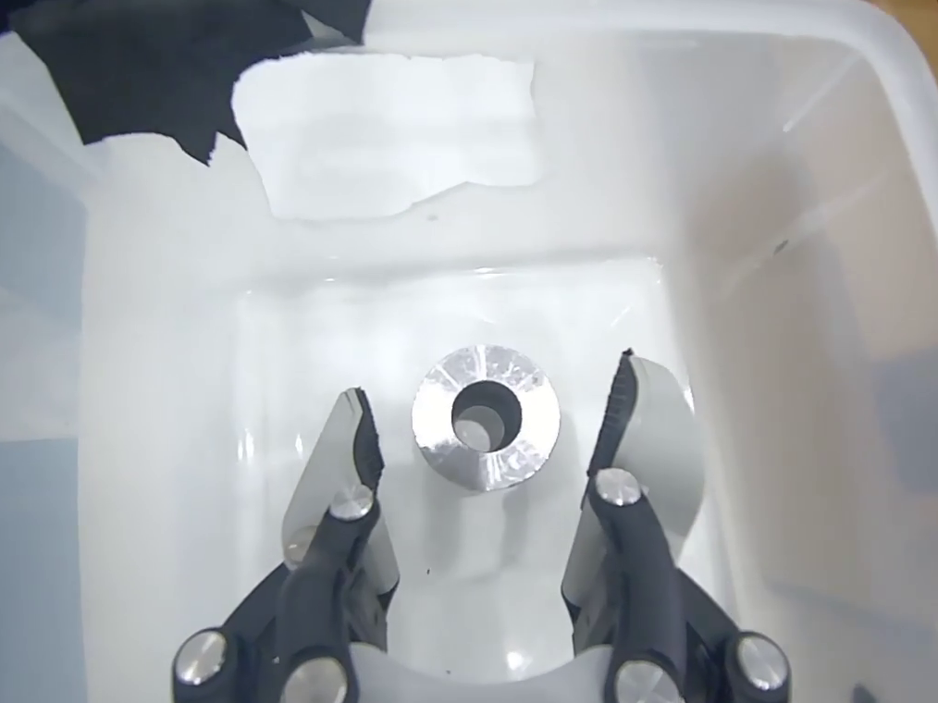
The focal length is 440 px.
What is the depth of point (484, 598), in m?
0.153
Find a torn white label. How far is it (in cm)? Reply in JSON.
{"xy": [345, 137], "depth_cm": 10.5}
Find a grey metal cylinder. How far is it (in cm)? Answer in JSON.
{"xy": [485, 408], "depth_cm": 12.0}
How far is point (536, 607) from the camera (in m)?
0.154
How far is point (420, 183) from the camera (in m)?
0.126
